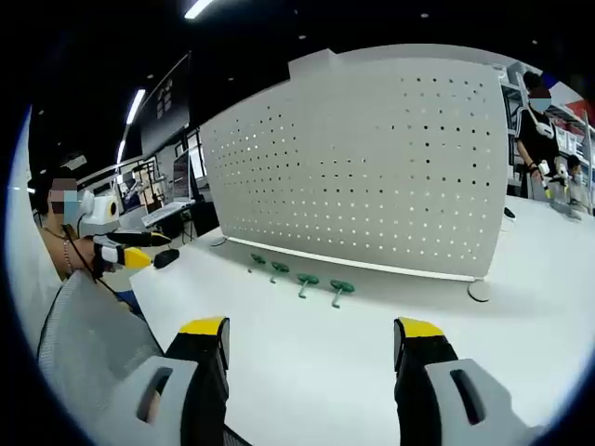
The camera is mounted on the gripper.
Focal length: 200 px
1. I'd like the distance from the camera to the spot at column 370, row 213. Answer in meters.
0.328 m
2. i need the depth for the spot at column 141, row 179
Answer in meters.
3.370 m
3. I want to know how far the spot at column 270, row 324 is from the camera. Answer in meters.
0.269 m
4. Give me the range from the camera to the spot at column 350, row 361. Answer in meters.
0.195 m
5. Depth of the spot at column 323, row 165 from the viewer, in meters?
0.337 m
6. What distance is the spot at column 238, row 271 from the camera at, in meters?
0.421 m
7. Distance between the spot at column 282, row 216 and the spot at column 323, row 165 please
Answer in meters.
0.159 m
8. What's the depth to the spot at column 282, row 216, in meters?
0.439 m
